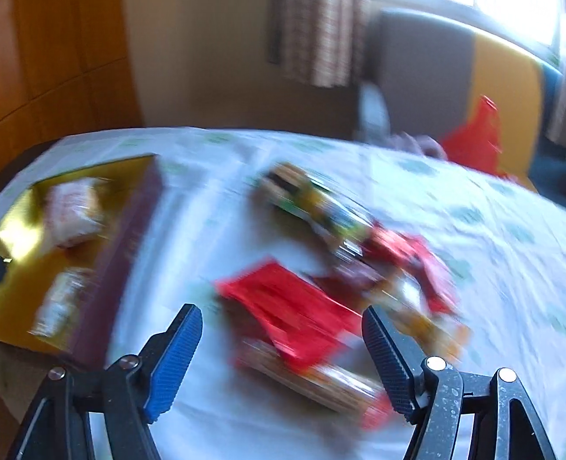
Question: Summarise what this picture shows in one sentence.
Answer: A two-fingered black gripper faces a pile of colourful wrapped items on a covered table, beside an open box with a gold interior.

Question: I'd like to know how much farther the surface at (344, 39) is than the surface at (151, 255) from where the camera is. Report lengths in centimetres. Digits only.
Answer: 58.2

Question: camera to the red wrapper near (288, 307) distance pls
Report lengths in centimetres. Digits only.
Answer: 19.2

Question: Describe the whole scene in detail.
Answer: A table with a pale patterned covering holds a loose pile of wrapped items in red, gold and other colours, with an open box with a gold interior on the left holding a couple of wrapped items. Two black gripper fingers reach in from the bottom edge. Behind the table are a wooden panelled surface, a checked cloth, a grey and yellow seat back and a red bag.

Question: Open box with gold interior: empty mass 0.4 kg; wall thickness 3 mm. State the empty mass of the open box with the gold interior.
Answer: 0.4 kg

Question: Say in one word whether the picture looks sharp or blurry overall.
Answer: Blurry

